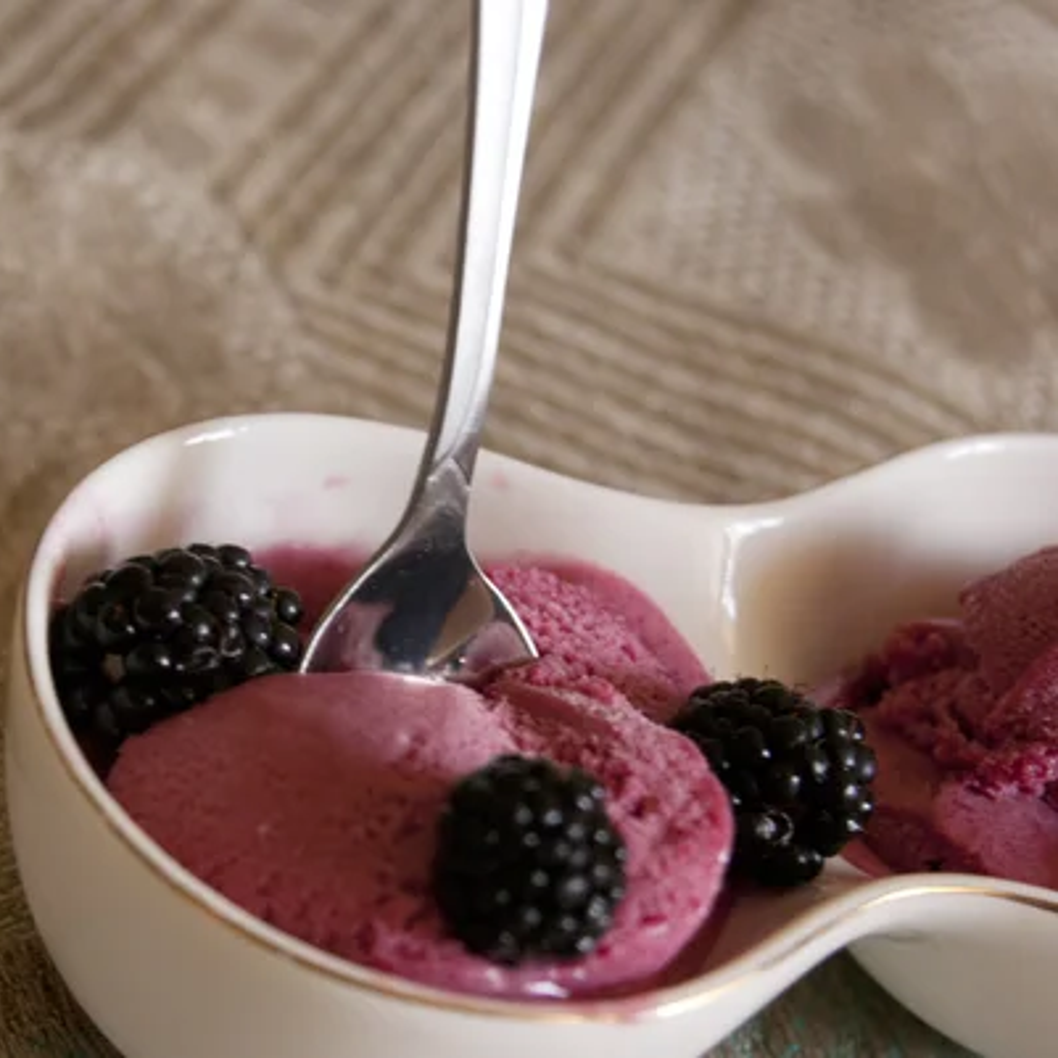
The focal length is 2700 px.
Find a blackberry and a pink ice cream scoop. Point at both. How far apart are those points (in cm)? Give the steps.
Blackberry: pixel (167, 637), depth ≈ 26.3 cm
Pink ice cream scoop: pixel (394, 769), depth ≈ 25.3 cm
Offset across the image ≈ 2.5 cm
Depth offset = 26.3 - 25.3 = 1.0 cm
Total distance = sqrt(offset across the image^2 + depth offset^2) = sqrt(2.5^2 + 1.0^2) = 2.7 cm
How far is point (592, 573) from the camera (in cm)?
30.5
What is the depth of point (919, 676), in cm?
32.0
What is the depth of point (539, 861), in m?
0.24
